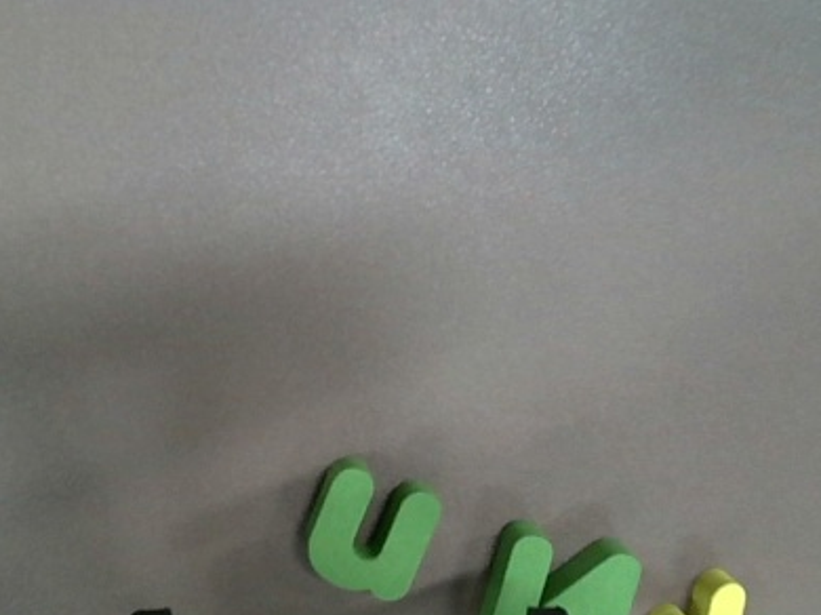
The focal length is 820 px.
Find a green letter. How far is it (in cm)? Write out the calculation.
Pixel: (379, 567)
Endpoints: (313, 509), (424, 554)
Size in the image = sqrt((424 - 313)^2 + (554 - 509)^2) = 120 px
Physical size ≈ 2.4 cm
Distance from the camera = focal length * physical size / size in the image = 820 * 2.4 / 120 = 16.4 cm
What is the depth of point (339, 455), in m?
0.161
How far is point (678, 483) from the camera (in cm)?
17.2
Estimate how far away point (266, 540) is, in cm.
16.1
